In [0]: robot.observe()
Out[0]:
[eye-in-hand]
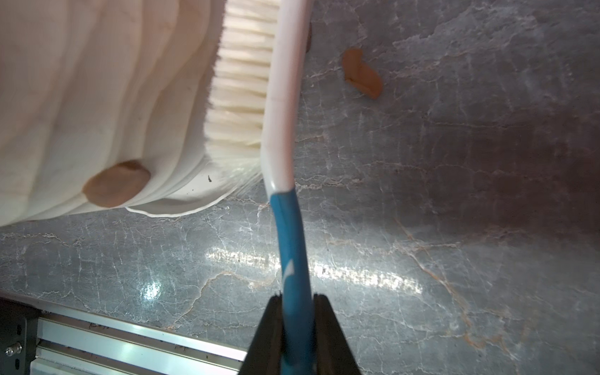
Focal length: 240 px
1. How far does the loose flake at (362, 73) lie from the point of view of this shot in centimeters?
18.9
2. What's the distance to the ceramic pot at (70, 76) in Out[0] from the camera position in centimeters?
7.3
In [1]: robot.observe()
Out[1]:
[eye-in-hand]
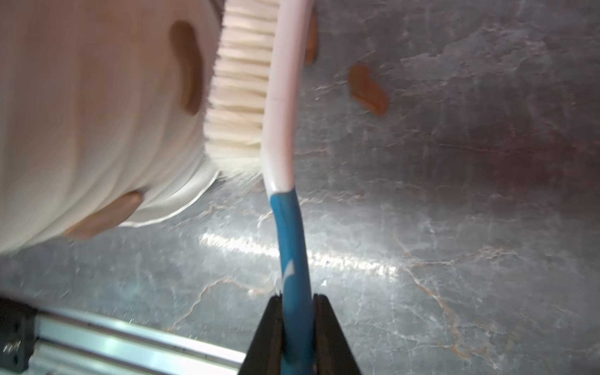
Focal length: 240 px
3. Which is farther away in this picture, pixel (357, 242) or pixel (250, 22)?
pixel (357, 242)
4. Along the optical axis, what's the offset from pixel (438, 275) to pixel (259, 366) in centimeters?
-13.1
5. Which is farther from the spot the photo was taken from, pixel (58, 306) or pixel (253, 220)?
pixel (58, 306)
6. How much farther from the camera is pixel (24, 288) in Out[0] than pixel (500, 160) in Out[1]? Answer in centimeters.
8.5
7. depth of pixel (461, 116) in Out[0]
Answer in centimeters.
17.9
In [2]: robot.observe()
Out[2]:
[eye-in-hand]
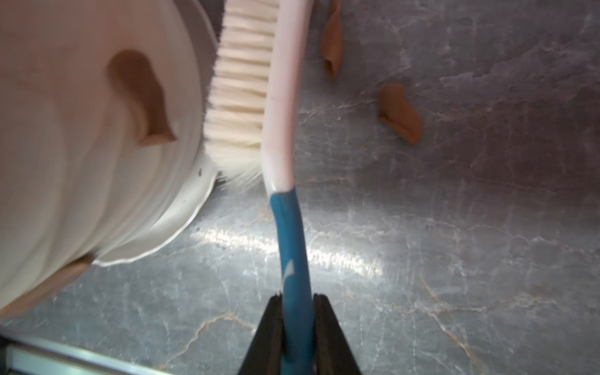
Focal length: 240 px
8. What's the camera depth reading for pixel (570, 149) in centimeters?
15.4
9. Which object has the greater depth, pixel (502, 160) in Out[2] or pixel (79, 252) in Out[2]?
pixel (502, 160) in Out[2]
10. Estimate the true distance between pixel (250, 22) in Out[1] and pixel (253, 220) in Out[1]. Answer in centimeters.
15.0
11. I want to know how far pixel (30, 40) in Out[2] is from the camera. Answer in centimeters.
6.4
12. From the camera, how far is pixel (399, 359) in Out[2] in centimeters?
18.7
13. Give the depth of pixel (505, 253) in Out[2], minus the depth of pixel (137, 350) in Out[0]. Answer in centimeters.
-7.3
